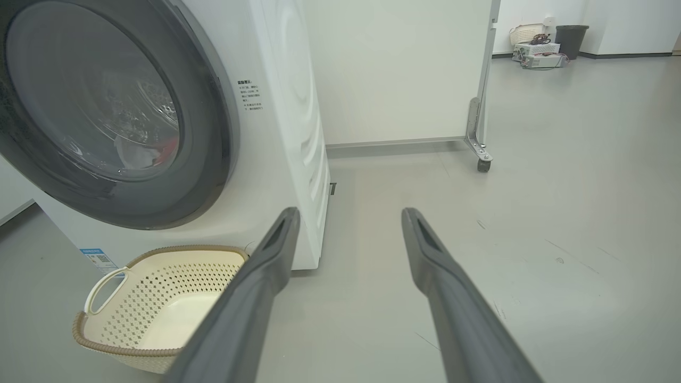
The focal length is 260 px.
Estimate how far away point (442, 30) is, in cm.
83.3
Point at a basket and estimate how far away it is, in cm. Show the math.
Position in the image: (523, 32)
Opposite edges: (509, 38), (543, 27)
Span in the image = sqrt((543 - 509)^2 + (38 - 27)^2) = 36 px
Physical span: about 31.0 cm
Distance from the camera = focal length * physical span / span in the image = 260 * 31.0 / 36 = 223.9 cm
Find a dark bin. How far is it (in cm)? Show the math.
Position in the image: (571, 33)
Opposite edges: (570, 59), (572, 25)
Span in the image = sqrt((572 - 570)^2 + (59 - 25)^2) = 34 px
Physical span: about 26.7 cm
Distance from the camera = focal length * physical span / span in the image = 260 * 26.7 / 34 = 204.2 cm
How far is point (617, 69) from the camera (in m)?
2.04
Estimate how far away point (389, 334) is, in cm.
54.3
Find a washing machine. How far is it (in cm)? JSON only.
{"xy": [162, 136], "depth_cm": 51.0}
